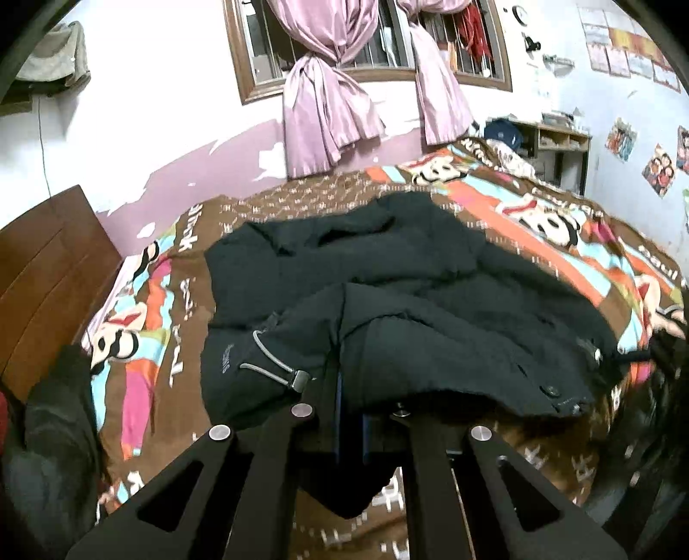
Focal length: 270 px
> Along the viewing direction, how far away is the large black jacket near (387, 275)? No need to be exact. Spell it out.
thirty-six centimetres
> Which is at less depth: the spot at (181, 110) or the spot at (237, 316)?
the spot at (237, 316)
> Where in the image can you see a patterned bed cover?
(142, 344)
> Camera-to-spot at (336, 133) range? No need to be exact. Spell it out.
one hundred centimetres
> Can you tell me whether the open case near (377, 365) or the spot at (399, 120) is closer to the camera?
no open case in view
